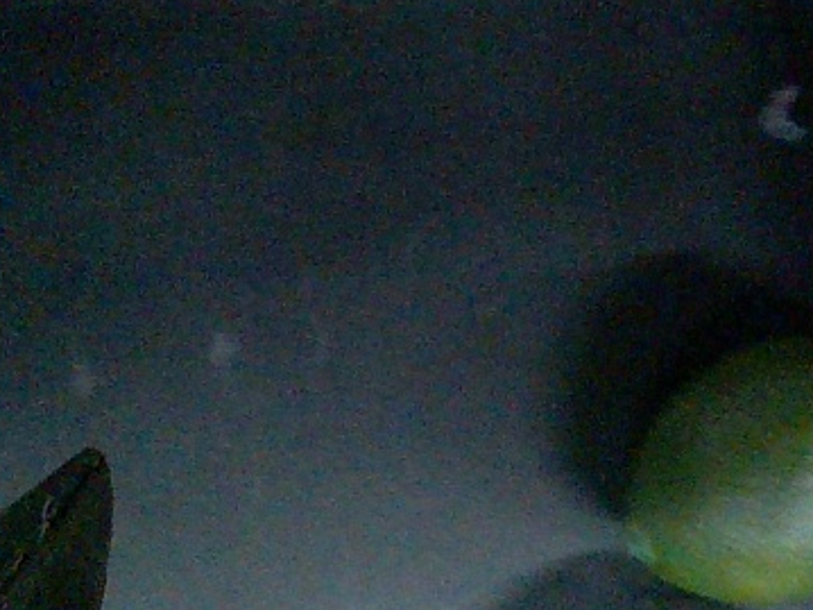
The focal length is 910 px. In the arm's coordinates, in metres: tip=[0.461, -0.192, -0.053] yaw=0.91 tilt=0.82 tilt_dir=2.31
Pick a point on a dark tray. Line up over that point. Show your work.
Dark tray: at (318, 164)
Going straight down, the gripper lands at: (328, 522)
Offset right in the image: about -0.008 m
Offset up in the image: about 0.100 m
Image right, in the arm's axes = (cos(yaw), sin(yaw)) = (cos(0.91), sin(0.91)) = (0.614, 0.790)
Image up, in the arm's axes = (-sin(yaw), cos(yaw)) = (-0.790, 0.614)
Move = offset right * image right + offset up * image up = -0.008 * (0.614, 0.790) + 0.100 * (-0.790, 0.614) = (-0.084, 0.055) m
Target = tip + move = (0.461, -0.192) + (-0.084, 0.055) = (0.377, -0.137) m
Length of the move = sqrt((-0.084)^2 + 0.055^2) = 0.100 m
Lined up before the move (within 0.02 m)? 0.100 >= 0.02, so no
